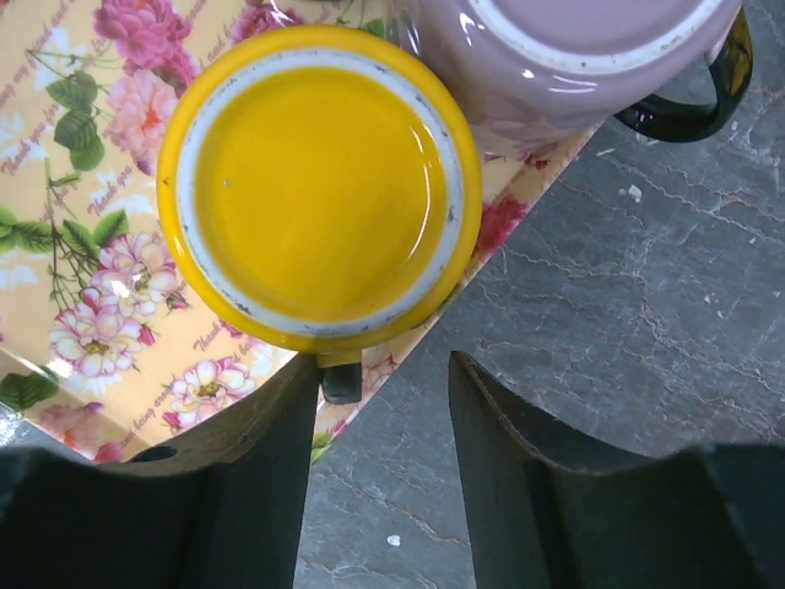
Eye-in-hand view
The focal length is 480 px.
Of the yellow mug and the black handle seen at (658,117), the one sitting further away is the black handle.
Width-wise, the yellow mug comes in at 78 mm.
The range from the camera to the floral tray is 208 mm.
